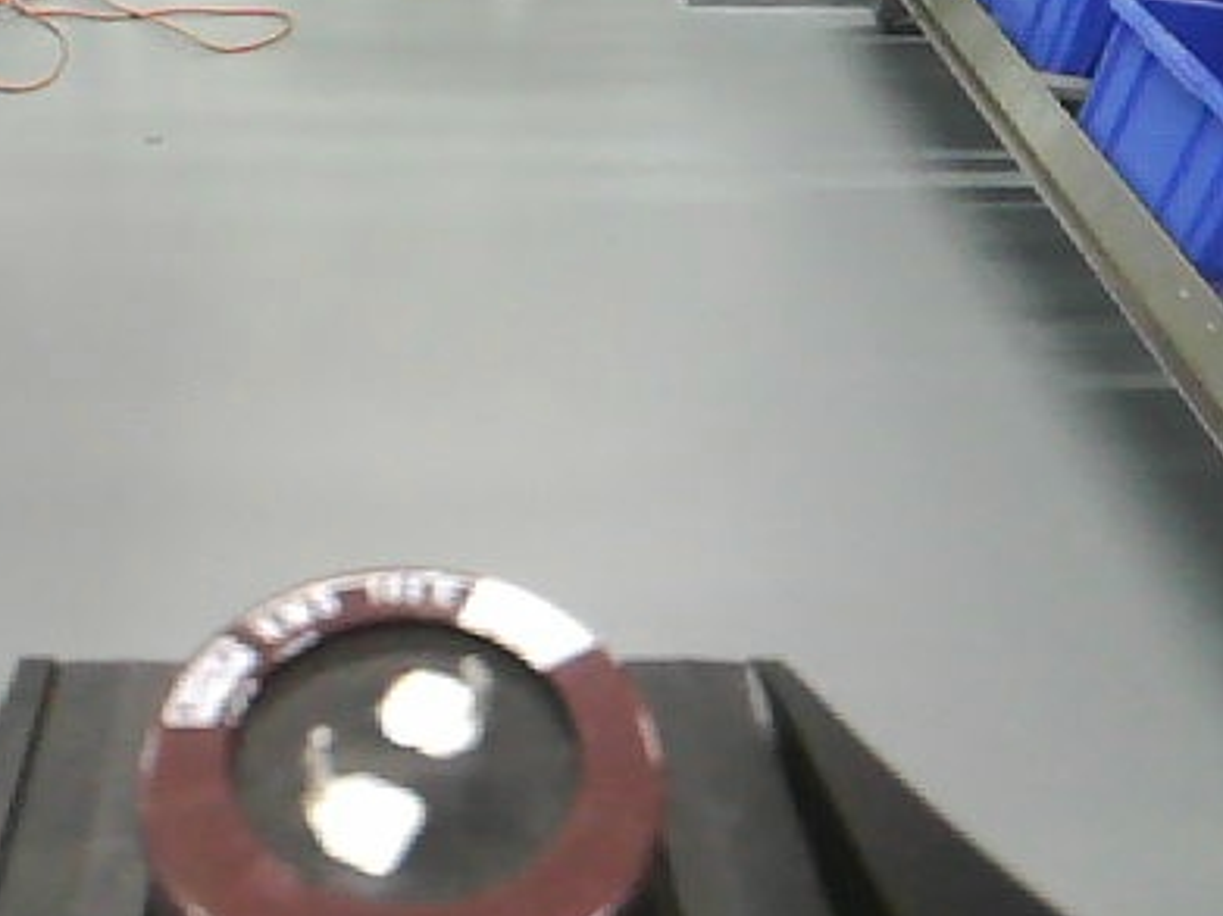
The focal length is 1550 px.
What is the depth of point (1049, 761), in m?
1.456
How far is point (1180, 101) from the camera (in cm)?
148.0
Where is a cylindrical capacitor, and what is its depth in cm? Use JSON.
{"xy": [405, 770], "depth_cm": 9.4}
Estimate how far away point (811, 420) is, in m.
1.873
